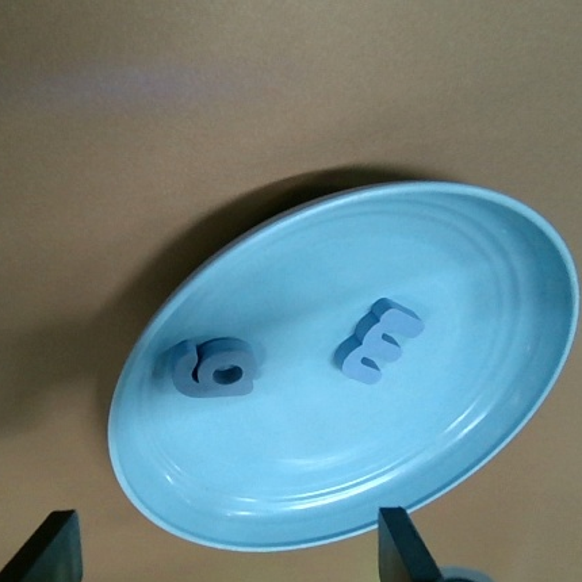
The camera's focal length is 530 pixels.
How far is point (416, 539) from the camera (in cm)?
12.9
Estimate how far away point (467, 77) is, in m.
0.165
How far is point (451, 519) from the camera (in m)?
0.350
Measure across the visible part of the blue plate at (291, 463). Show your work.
Physical size: about 18.4 cm
Edges: (116, 470), (569, 258)
Size in the image = sqrt((569 - 116)^2 + (470 - 258)^2) = 500 px
